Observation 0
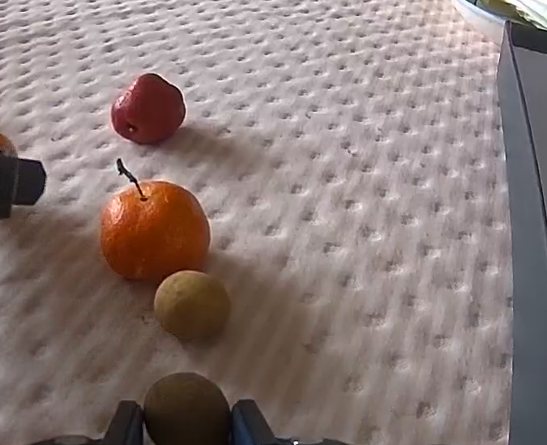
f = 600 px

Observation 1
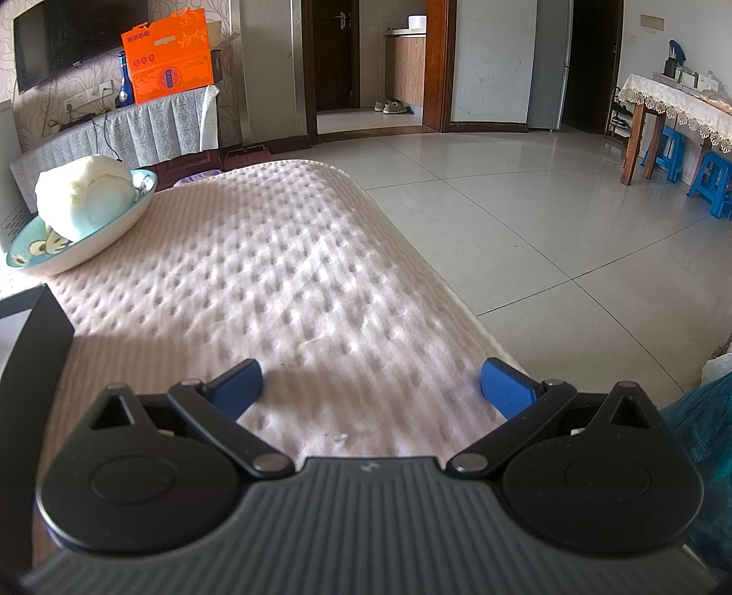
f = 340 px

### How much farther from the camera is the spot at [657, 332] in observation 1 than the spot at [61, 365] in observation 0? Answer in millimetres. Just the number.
559

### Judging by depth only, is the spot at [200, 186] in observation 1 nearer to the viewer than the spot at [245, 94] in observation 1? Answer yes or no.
Yes

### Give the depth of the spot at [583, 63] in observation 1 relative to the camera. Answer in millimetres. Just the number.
2604

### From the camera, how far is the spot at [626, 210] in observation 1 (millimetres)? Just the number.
1387

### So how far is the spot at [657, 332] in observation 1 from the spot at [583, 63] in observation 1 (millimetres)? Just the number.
3469

